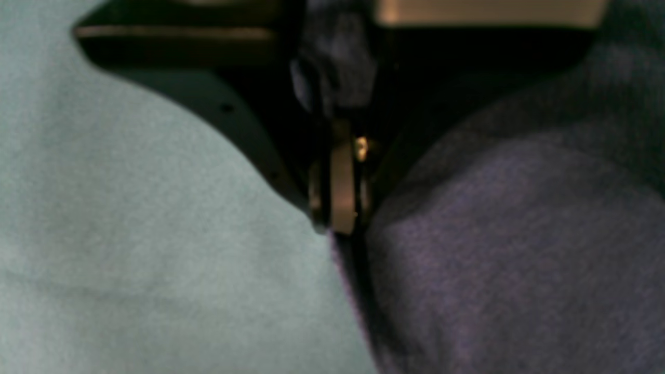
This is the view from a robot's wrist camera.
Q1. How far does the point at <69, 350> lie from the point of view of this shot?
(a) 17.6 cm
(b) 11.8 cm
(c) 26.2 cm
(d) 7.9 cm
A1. (b) 11.8 cm

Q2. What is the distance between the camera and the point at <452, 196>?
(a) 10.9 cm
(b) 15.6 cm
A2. (a) 10.9 cm

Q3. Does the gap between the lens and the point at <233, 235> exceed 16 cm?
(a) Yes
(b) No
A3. (b) No

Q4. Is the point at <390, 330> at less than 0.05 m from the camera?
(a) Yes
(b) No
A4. (b) No

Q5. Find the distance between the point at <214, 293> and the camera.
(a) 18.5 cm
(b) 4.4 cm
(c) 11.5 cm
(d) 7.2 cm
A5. (c) 11.5 cm

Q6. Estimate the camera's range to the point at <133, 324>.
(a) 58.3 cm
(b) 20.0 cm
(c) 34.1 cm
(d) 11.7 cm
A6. (d) 11.7 cm

